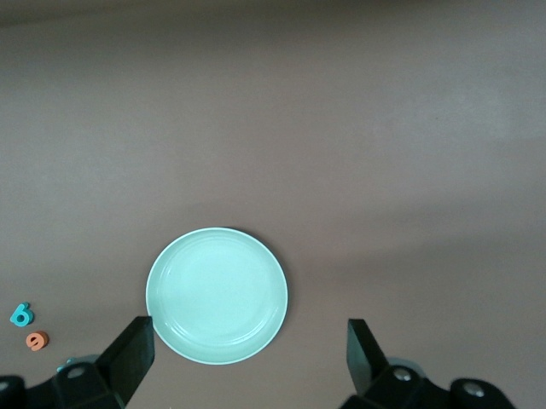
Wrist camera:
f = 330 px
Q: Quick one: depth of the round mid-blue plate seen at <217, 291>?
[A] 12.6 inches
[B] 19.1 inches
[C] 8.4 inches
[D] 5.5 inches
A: [B]
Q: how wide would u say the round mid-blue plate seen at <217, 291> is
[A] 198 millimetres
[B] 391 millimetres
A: [A]
